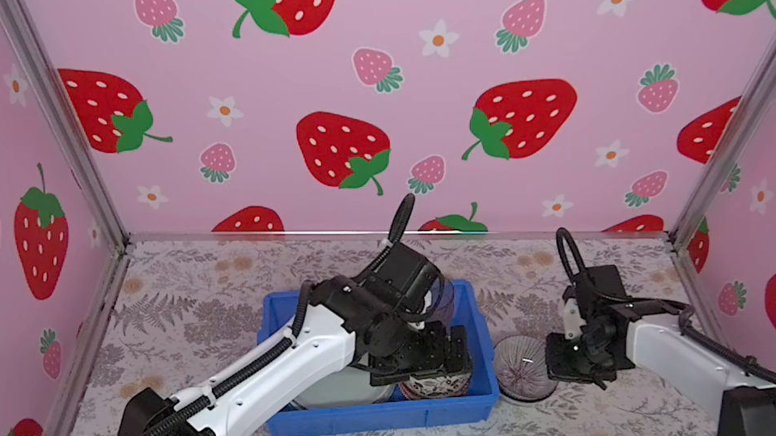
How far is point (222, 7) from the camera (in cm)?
91.7
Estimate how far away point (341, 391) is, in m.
0.954
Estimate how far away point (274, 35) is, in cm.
94.9
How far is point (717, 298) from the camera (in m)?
1.164
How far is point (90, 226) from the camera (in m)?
1.184
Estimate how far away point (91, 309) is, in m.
1.185
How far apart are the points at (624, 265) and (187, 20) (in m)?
0.925
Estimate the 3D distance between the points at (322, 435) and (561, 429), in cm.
39.2
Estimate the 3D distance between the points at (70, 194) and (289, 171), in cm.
41.3
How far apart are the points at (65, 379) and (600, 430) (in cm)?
94.0
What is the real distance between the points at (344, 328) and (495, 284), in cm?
65.2
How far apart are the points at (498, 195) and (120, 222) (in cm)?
78.7
